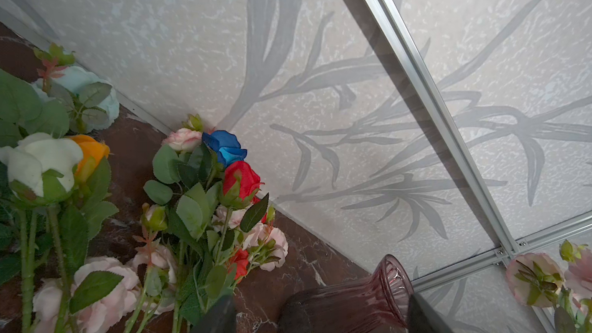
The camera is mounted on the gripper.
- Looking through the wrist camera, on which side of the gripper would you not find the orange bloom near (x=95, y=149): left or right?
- Right.
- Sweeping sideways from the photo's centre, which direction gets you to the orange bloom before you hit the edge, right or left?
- Left.
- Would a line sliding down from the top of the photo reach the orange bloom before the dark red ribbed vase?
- Yes.
